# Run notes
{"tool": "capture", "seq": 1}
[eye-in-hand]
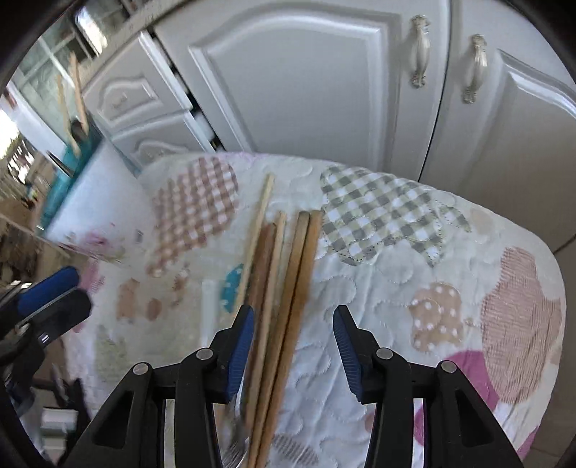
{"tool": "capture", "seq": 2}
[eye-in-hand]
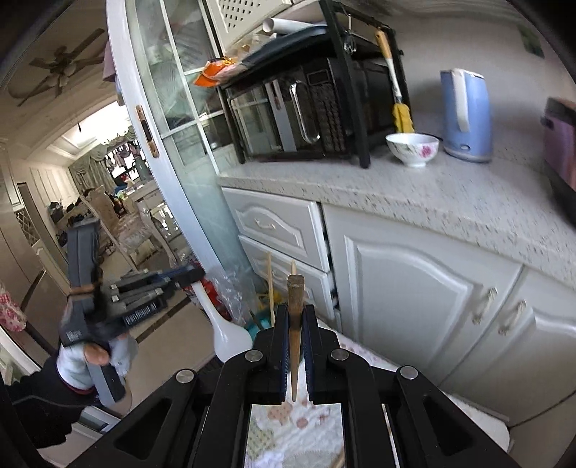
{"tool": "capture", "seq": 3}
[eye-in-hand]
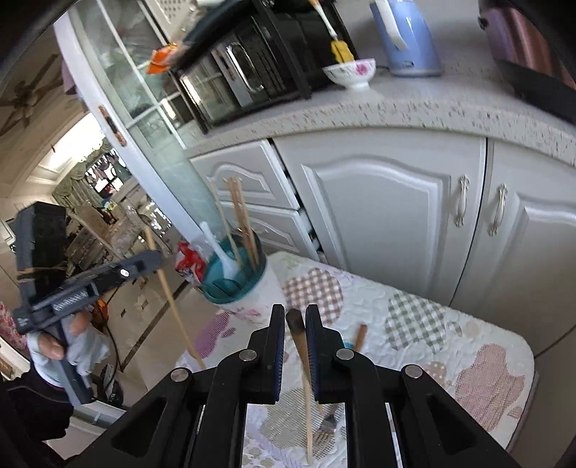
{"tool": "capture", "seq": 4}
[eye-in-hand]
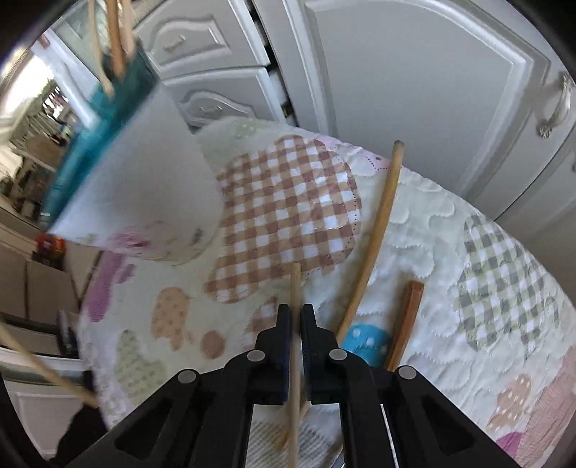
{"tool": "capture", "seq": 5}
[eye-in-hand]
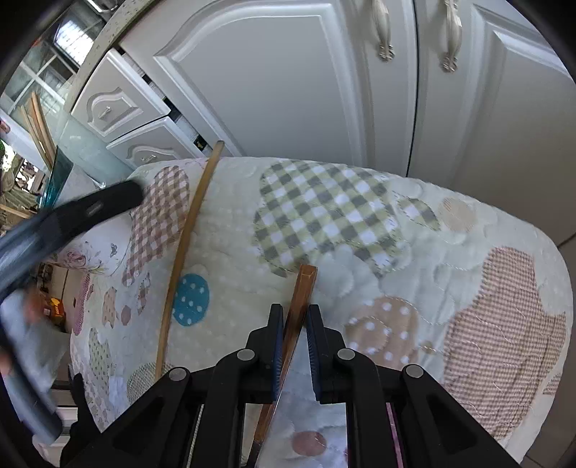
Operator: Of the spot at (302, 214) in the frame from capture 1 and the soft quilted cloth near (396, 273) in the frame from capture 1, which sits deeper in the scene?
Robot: The spot at (302, 214) in the frame from capture 1
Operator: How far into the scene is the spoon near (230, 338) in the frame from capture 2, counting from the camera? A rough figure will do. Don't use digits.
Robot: Twenty-eight centimetres
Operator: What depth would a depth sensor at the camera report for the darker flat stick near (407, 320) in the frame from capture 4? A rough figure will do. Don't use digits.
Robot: Eleven centimetres
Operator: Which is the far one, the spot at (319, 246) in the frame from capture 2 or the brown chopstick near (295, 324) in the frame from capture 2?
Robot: The spot at (319, 246) in the frame from capture 2
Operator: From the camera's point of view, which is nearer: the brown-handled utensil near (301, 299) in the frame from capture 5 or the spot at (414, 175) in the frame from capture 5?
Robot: The brown-handled utensil near (301, 299) in the frame from capture 5
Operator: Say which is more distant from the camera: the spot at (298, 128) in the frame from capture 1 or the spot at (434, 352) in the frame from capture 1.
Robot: The spot at (298, 128) in the frame from capture 1
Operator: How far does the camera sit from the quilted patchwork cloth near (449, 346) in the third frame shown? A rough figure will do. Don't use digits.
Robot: Twenty-four centimetres
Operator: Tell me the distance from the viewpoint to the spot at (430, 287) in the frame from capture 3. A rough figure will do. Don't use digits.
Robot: Fifty-two centimetres
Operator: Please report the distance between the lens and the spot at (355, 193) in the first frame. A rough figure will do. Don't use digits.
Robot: Seventeen centimetres
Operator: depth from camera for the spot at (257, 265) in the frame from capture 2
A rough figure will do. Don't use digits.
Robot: Ninety-five centimetres
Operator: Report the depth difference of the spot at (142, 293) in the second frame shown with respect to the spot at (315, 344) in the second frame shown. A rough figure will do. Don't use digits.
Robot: Nine centimetres
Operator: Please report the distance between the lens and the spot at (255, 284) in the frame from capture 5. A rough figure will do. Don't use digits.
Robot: Fifteen centimetres
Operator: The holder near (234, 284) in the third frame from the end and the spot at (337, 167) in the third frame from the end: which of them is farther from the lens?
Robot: The spot at (337, 167) in the third frame from the end
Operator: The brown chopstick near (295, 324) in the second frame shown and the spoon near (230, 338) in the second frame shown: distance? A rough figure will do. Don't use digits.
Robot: Twenty centimetres
